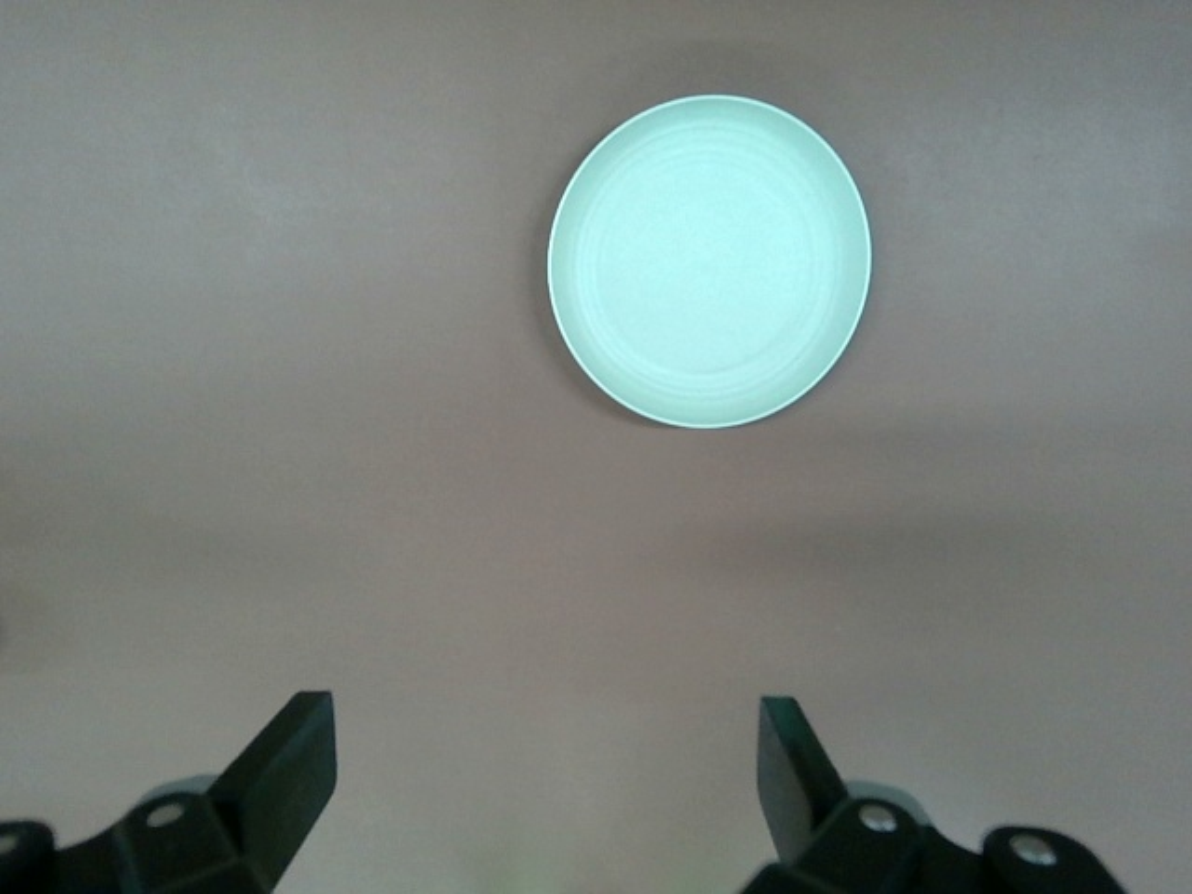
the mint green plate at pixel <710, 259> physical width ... 22 cm
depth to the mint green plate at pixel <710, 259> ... 51 cm
